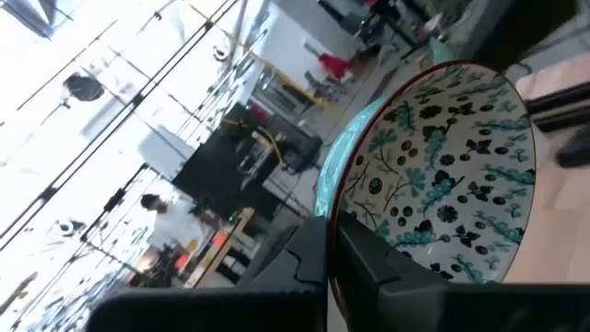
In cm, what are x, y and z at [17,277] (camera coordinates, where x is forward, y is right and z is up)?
(273.5, -259.2, -99.9)

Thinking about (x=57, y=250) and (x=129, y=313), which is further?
(x=57, y=250)

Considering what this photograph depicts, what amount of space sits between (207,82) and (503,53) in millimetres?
3792

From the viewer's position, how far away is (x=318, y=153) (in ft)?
11.048

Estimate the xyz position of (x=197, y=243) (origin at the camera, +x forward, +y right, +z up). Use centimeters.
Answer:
(278.6, -93.2, -70.0)

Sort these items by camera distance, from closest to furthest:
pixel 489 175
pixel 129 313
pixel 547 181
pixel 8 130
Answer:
pixel 129 313
pixel 489 175
pixel 547 181
pixel 8 130

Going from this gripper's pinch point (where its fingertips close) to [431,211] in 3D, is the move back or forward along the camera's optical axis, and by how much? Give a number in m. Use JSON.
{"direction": "forward", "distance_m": 0.063}

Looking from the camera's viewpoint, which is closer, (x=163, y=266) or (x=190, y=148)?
(x=163, y=266)

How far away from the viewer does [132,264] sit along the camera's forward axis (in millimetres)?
2913

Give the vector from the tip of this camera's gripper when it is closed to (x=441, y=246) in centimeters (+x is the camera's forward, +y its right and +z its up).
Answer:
(5.9, 7.2, -2.5)

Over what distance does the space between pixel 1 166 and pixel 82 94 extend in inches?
37.82

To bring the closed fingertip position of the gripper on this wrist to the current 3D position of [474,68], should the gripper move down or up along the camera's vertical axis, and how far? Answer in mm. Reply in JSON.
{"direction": "up", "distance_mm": 63}

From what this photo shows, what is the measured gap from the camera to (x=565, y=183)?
405 millimetres

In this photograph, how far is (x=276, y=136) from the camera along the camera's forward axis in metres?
2.748

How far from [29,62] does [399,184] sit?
3717 millimetres

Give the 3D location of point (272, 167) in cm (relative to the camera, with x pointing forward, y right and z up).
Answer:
(272.7, -22.7, 1.5)

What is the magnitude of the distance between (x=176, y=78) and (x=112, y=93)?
685mm

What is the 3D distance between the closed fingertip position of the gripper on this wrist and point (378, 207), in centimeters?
6.6

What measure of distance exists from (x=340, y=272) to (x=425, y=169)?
4.11 inches

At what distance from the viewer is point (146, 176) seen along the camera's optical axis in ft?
10.012

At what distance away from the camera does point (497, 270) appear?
155mm

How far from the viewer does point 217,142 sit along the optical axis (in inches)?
107.35

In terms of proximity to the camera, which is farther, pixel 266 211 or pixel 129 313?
pixel 266 211

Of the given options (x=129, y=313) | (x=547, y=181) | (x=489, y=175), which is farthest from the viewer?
(x=547, y=181)

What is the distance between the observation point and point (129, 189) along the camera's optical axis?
9.825 ft

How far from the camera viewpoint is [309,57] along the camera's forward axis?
15.892 ft

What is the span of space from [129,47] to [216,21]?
3.727 ft
